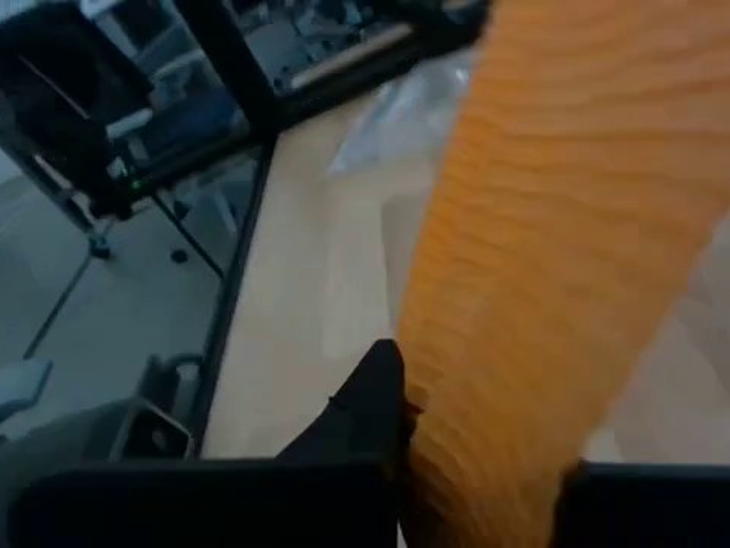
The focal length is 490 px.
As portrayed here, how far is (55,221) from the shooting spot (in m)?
3.503

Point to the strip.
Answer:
(575, 229)

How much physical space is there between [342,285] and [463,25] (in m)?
0.341

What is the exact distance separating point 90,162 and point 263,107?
0.235m

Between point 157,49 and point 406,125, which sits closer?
point 406,125

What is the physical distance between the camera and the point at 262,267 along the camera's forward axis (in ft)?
1.274

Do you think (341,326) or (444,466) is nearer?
(444,466)

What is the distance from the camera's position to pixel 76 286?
8.362 ft

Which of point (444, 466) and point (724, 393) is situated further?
point (724, 393)

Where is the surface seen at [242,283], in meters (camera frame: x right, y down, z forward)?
(-0.096, 0.008, 0.385)

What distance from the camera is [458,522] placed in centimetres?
6.5

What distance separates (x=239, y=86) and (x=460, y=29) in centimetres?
24.4

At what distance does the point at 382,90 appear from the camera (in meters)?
0.533

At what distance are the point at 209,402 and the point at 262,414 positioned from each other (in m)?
0.044

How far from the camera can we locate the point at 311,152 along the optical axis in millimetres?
504

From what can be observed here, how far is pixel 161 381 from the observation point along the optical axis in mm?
281

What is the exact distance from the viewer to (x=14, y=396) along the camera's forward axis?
68.7 cm

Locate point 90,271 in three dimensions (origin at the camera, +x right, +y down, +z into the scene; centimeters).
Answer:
(-148.9, -1.2, 261.9)
